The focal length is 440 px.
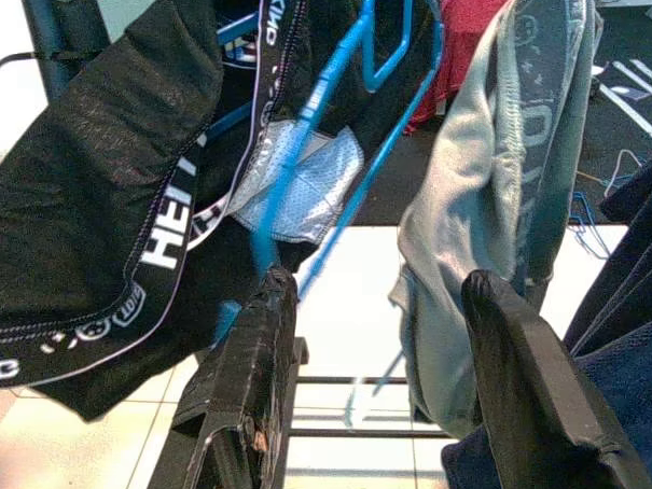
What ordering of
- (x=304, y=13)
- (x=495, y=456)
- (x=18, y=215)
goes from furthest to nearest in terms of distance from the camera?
(x=304, y=13), (x=18, y=215), (x=495, y=456)

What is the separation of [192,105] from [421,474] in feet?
2.70

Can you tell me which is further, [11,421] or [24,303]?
[11,421]

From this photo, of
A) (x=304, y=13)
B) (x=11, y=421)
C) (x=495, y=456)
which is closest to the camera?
(x=495, y=456)

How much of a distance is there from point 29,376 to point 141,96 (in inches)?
5.20

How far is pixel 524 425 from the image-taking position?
7.1 centimetres

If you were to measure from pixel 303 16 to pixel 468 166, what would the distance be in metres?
0.13

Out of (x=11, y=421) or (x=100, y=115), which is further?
(x=11, y=421)

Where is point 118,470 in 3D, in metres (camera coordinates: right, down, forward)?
(-0.403, 0.437, 0.853)

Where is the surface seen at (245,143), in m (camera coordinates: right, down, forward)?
(-0.048, -0.060, 0.261)

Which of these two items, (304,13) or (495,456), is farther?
(304,13)

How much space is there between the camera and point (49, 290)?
194 millimetres

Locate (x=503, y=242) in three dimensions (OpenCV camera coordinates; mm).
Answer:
(89, -1, 218)

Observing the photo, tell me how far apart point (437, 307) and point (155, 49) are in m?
0.18

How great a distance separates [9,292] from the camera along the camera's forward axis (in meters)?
0.18

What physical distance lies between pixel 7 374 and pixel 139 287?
0.207ft

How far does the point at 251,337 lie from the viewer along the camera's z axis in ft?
0.25

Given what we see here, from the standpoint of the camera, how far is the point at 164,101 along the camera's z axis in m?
0.20

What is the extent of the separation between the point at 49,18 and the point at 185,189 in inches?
3.84

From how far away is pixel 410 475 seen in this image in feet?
2.69

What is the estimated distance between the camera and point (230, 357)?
7.3cm

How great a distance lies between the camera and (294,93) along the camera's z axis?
0.888 feet

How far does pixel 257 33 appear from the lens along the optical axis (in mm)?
247
